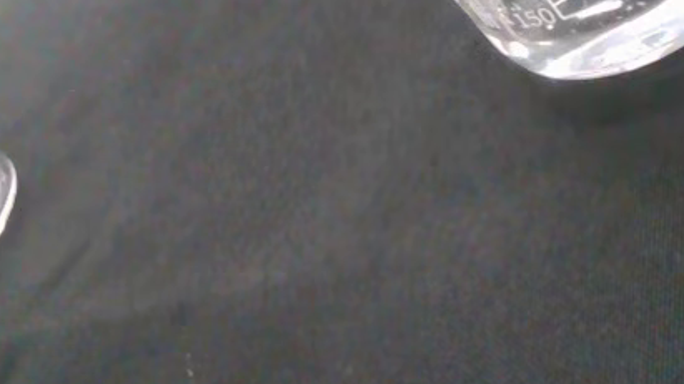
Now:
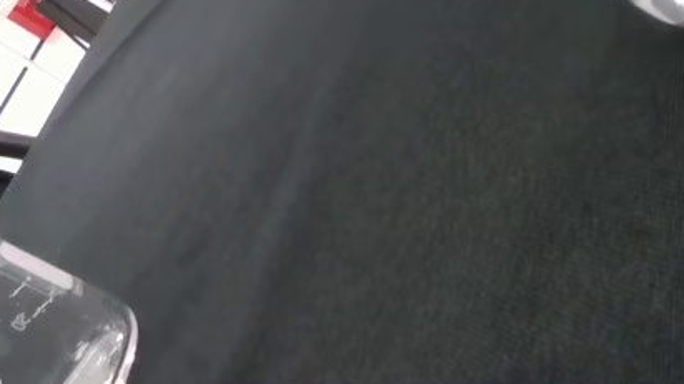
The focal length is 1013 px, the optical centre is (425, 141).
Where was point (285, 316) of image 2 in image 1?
[176, 193]
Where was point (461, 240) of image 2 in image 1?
[336, 163]
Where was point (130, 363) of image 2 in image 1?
[10, 206]
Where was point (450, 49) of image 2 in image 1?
[336, 3]
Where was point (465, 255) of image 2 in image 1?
[338, 175]
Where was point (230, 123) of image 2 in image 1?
[111, 6]
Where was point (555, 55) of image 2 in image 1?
[423, 37]
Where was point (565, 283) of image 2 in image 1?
[413, 210]
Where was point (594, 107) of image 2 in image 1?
[449, 88]
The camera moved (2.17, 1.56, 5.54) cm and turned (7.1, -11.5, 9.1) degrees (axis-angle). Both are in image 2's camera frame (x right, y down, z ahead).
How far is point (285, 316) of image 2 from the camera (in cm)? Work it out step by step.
Same point in image 1: (176, 193)
Lens distortion: small
Corrected for the turn = (176, 193) rotated by (-7.1, 11.5, -9.1) degrees = (402, 340)
Disparity in x = 402 - 285 = 117 px
Pixels from centre = 402 - 425 = -23 px
Depth = (focal length × move right - pixels from centre × move ahead) / disparity = (1013 × 2.17 - (-23) × 5.54) / 117 = (2198.21 - (-127.42)) / 117 = 2325.63 / 117 = 19.9 cm
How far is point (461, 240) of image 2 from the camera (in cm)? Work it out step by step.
Same point in image 1: (336, 163)
Lens distortion: small
Corrected for the turn = (336, 163) rotated by (-7.1, 11.5, -9.1) degrees = (554, 287)
Disparity in x = 554 - 461 = 93 px
Pixels from centre = 554 - 425 = 129 px
Depth = (focal length × move right - pixels from centre × move ahead) / disparity = (1013 × 2.17 - 129 × 5.54) / 93 = (2198.21 - 714.66) / 93 = 1483.55 / 93 = 16.0 cm
